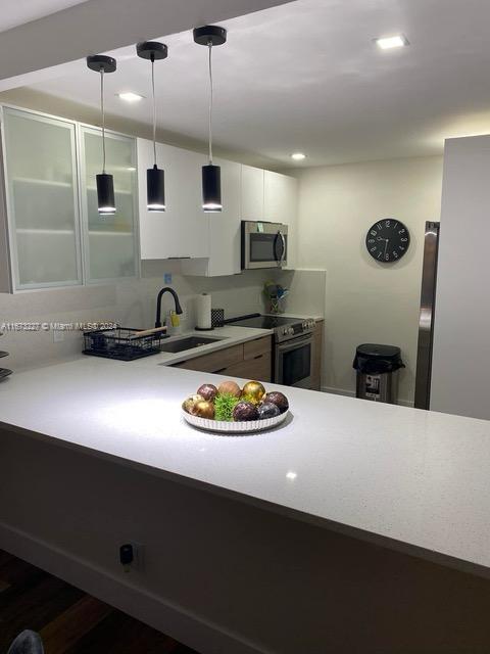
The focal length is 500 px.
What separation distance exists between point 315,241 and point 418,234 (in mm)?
1020

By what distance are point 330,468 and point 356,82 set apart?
1843 mm

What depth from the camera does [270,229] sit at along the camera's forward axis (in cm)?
451

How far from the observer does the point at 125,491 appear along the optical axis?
6.98 feet

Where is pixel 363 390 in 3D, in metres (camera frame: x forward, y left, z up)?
(4.59, -1.10, -0.59)

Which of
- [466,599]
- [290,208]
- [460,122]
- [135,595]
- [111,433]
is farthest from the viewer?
[290,208]

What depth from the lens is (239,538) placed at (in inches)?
72.3

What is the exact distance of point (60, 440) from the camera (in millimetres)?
1762

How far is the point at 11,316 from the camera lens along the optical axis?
2.74 m

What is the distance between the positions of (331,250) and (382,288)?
65 cm

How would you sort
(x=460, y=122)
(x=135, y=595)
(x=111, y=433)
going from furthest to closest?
(x=460, y=122) → (x=135, y=595) → (x=111, y=433)

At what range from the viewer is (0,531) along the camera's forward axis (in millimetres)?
2588

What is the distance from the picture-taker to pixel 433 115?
3010mm

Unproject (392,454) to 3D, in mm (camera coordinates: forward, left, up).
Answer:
(1633, -486, -418)

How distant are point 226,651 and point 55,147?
93.7 inches

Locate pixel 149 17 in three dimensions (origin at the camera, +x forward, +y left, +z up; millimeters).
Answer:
(1637, 315, 1019)

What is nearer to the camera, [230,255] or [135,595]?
[135,595]

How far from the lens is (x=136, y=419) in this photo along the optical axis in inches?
77.2

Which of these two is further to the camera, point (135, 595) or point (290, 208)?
point (290, 208)

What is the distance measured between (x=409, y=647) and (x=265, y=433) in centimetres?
80

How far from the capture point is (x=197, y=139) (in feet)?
12.4

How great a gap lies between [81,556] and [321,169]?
4015mm

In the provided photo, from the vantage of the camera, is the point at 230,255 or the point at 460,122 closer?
the point at 460,122
